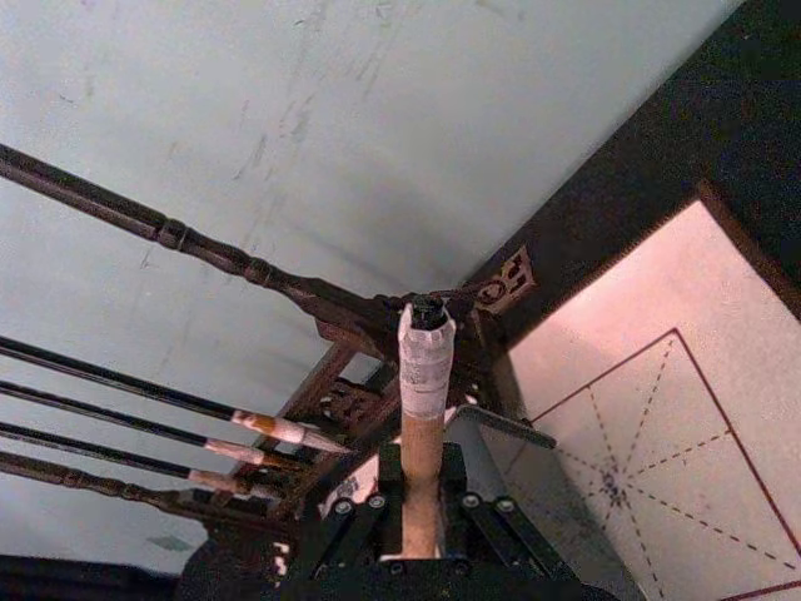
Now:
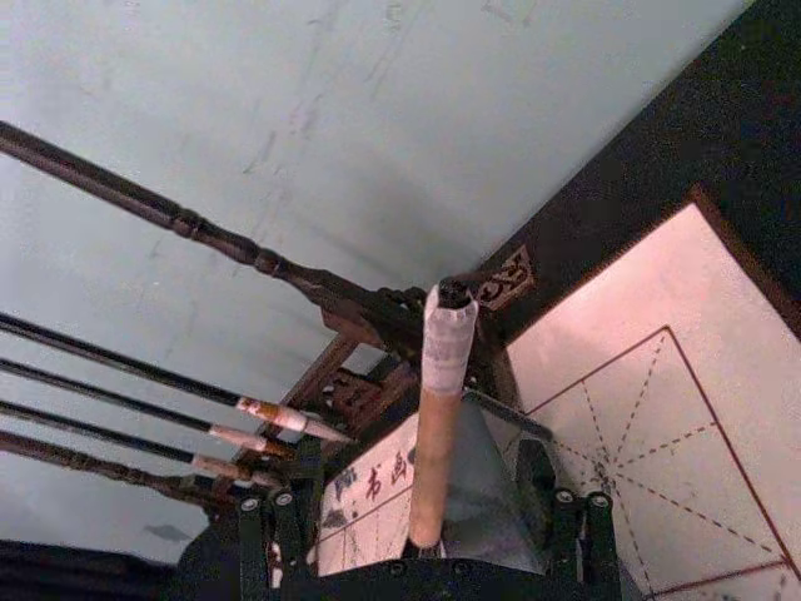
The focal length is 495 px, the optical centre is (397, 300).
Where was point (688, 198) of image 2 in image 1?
[694, 195]
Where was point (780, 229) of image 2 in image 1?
[792, 226]
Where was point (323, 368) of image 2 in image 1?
[320, 378]
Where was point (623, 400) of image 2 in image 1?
[632, 406]
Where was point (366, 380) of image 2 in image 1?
[364, 389]
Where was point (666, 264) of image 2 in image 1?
[672, 264]
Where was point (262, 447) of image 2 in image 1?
[259, 460]
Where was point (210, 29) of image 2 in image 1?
[194, 31]
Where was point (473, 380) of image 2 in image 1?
[474, 387]
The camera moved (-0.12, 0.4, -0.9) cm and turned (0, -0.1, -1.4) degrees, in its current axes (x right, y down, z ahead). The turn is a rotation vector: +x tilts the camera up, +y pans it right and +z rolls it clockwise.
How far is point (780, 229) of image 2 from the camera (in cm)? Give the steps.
Same point in image 1: (792, 226)
Lens distortion: small
Without the rotation = (792, 226) rotated by (0, 0.1, 1.4) degrees = (795, 236)
Disparity in x = 795 - 780 = 15 px
Pixels from centre = 795 - 397 = 398 px
Depth = (focal length * move right - pixels from centre * move ahead) / disparity = (495 * (-0.12) - 398 * (-0.9)) / 15 = (-59.4 - (-358.2)) / 15 = 298.8 / 15 = 19.9 cm
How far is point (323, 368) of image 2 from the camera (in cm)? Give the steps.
Same point in image 1: (320, 378)
Lens distortion: small
Without the rotation = (320, 378) rotated by (0, 0.1, 1.4) degrees = (319, 376)
Disparity in y = 376 - 368 = 8 px, too small to triangulate
Depth ≈ 29.4 cm
